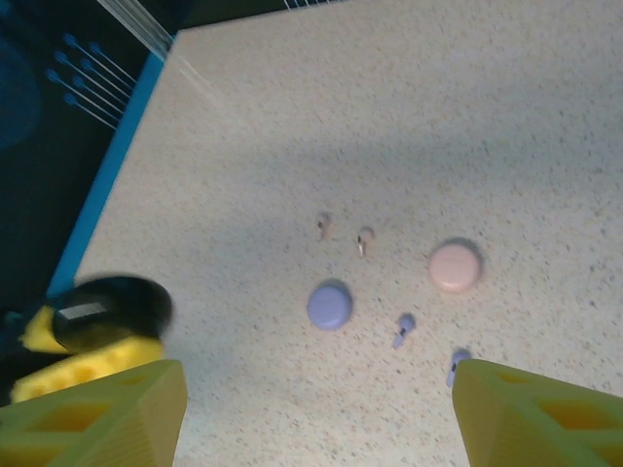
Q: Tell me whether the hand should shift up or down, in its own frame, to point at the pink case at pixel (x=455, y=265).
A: down
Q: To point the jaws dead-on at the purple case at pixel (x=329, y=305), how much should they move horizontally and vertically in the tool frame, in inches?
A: right: 0.6 in, down: 6.8 in
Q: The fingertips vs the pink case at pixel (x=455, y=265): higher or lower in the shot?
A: lower
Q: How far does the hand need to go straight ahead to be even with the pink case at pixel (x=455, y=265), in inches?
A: 9.8 in
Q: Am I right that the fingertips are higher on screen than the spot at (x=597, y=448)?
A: yes
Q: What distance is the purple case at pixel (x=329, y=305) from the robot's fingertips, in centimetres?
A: 31.8 cm
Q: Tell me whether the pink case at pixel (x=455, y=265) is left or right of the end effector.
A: right
